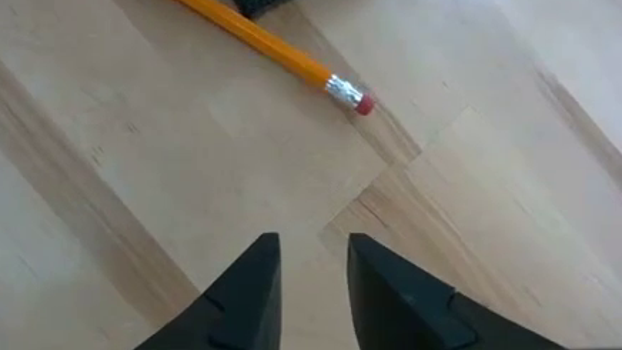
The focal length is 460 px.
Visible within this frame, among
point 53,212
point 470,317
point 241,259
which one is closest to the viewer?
point 470,317

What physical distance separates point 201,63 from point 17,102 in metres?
0.06

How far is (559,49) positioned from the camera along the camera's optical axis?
21.8 cm

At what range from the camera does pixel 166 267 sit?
15.6 cm

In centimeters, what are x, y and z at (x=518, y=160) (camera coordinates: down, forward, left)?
(-0.6, 20.2, -8.7)

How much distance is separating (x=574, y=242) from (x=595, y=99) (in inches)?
2.65

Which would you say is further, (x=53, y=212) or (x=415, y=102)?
(x=415, y=102)

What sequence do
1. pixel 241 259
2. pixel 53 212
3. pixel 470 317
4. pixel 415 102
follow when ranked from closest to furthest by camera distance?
pixel 470 317 < pixel 241 259 < pixel 53 212 < pixel 415 102

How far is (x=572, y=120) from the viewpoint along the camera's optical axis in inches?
8.39

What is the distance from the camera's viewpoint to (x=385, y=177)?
184mm

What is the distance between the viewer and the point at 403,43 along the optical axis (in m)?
0.20

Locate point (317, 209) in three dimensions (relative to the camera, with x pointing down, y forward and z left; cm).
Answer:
(1.3, 17.5, -0.2)

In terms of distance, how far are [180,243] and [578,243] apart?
6.46 inches

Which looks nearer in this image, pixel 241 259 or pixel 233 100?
pixel 241 259

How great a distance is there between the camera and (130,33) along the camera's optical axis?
0.542 ft

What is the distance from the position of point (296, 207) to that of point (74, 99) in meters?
0.09

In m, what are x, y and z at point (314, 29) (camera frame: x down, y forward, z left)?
(-0.058, 0.187, -0.001)

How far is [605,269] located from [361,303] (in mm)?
159

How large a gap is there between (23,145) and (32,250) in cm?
3.5

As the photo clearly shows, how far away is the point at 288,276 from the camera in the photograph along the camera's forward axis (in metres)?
0.17

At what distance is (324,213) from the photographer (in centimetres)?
17.5

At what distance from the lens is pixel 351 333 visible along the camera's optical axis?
0.17m

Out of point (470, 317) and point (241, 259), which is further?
point (241, 259)
